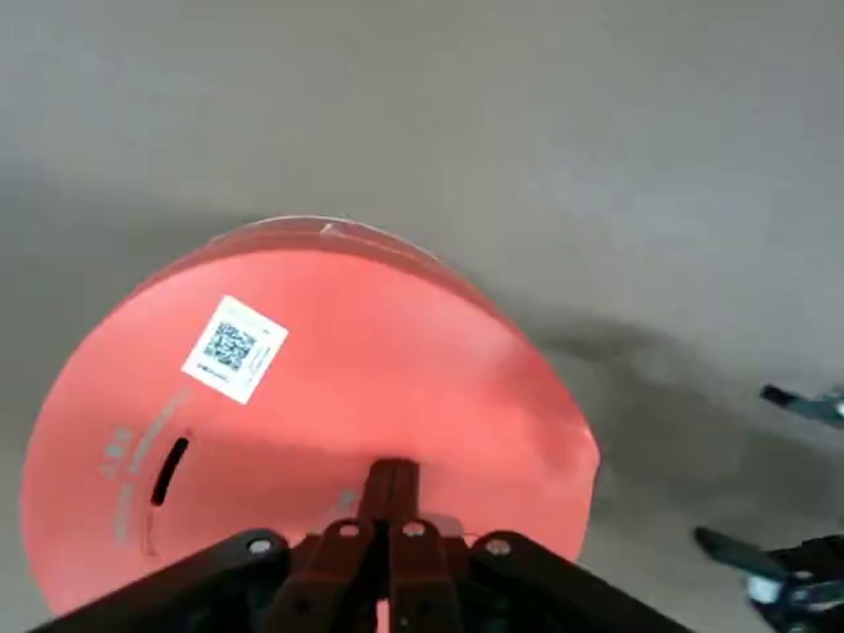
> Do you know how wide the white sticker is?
2.0 centimetres
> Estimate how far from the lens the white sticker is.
14.5 centimetres
